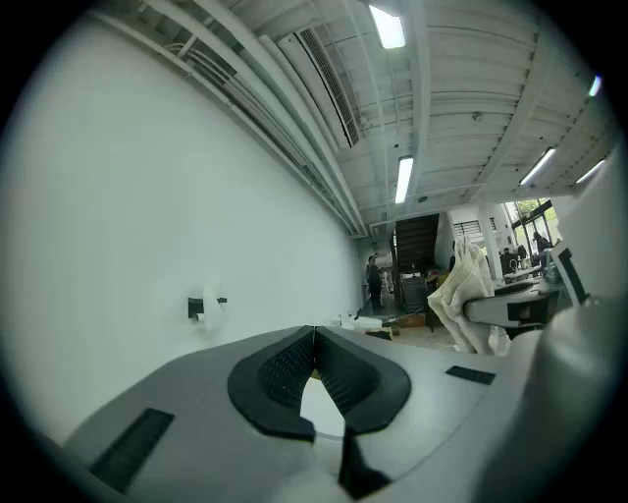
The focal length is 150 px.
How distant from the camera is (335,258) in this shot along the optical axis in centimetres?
280.2

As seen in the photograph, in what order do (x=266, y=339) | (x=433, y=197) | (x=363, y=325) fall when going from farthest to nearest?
(x=433, y=197)
(x=363, y=325)
(x=266, y=339)

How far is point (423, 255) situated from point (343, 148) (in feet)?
14.521

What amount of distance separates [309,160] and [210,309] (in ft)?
5.973

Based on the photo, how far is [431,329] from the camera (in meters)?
2.505

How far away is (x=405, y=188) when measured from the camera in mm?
2160

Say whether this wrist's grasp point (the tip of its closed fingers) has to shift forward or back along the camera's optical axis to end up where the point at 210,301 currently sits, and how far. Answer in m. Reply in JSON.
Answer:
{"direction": "forward", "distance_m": 0.462}

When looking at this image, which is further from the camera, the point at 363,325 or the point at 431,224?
the point at 431,224

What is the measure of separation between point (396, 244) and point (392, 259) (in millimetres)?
561

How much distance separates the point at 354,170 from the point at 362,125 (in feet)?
2.833

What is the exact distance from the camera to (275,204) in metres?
1.365

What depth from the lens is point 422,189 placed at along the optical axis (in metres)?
2.624

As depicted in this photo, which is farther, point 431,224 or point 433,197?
point 431,224

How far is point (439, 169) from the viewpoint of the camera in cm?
203.1

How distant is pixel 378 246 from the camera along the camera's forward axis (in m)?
4.992

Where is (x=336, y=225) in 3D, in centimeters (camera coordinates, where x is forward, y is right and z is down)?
(321.0, 47.6, -57.9)

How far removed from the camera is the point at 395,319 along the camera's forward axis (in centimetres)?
311.6

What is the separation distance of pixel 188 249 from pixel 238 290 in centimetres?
39.2

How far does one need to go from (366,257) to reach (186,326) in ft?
16.717

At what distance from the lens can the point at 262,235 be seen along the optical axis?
45.30 inches

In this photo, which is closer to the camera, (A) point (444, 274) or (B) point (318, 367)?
(B) point (318, 367)

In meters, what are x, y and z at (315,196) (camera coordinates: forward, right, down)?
(2.367, 0.017, -0.908)

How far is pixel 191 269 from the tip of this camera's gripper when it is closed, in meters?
0.810

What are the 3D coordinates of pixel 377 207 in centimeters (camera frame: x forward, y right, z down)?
(349.2, 158.3, -111.0)

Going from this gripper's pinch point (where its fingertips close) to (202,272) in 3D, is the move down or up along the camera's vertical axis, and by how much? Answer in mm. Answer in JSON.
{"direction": "down", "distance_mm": 57}

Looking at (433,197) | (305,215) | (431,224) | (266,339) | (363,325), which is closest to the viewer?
(266,339)

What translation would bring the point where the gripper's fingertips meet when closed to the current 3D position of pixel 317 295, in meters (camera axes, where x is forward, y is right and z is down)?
(1.754, 0.030, 0.507)
